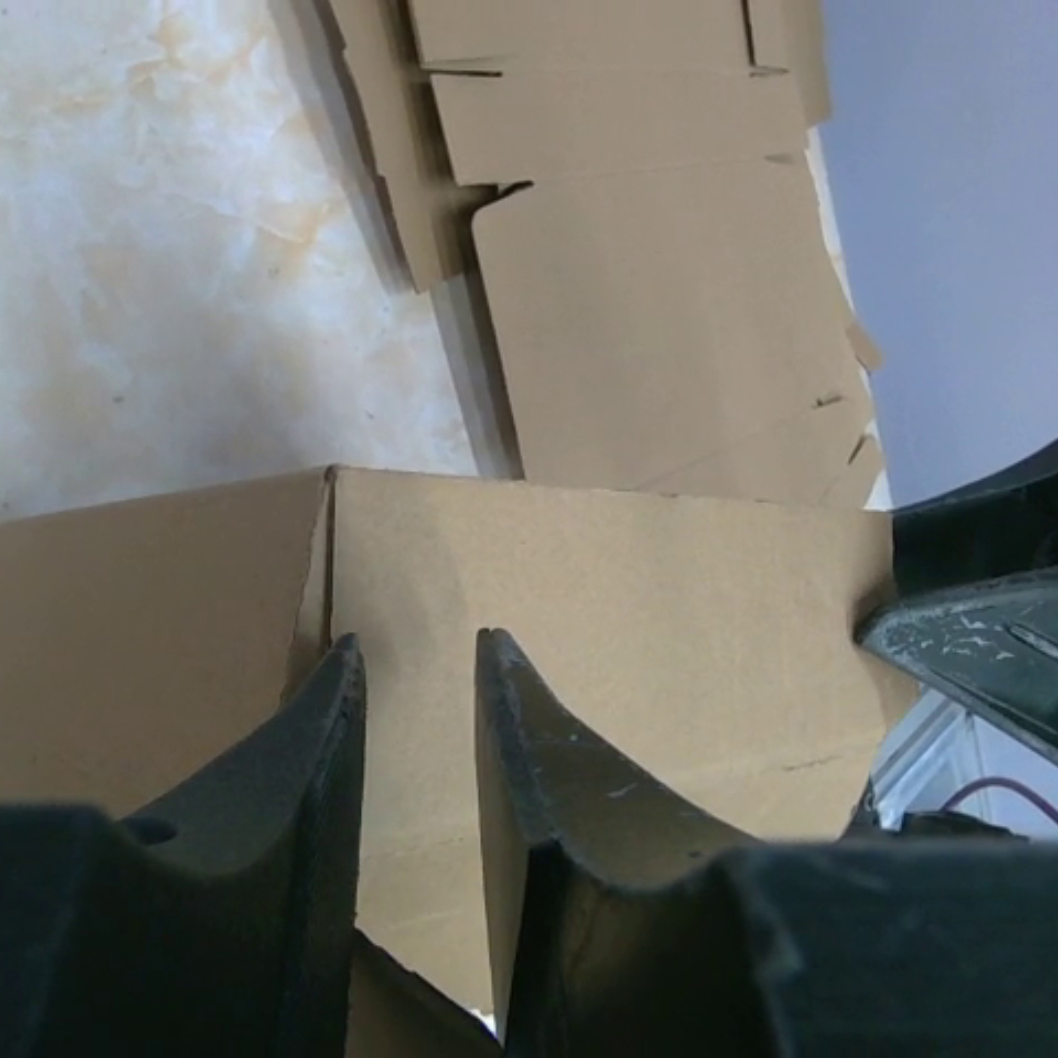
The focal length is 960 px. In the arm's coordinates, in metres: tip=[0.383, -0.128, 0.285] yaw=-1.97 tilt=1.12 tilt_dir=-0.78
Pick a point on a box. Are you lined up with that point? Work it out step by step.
Box: pixel (139, 616)
Going straight down, the gripper lands at: (383, 651)
Error right in the picture ≈ -0.016 m
Error up in the picture ≈ 0.007 m
Picture right, in the arm's axes = (cos(yaw), sin(yaw)) = (cos(-1.97), sin(-1.97)) = (-0.389, -0.921)
Picture up, in the arm's axes = (-sin(yaw), cos(yaw)) = (0.921, -0.389)
Move = error right × picture right + error up × picture up = -0.016 × (-0.389, -0.921) + 0.007 × (0.921, -0.389) = (0.013, 0.012) m
Goal = tip + move = (0.383, -0.128) + (0.013, 0.012) = (0.396, -0.116) m
Distance to move = √(0.013² + 0.012²) = 0.018 m
Lined up (within 0.02 m)? 0.018 < 0.02, so yes
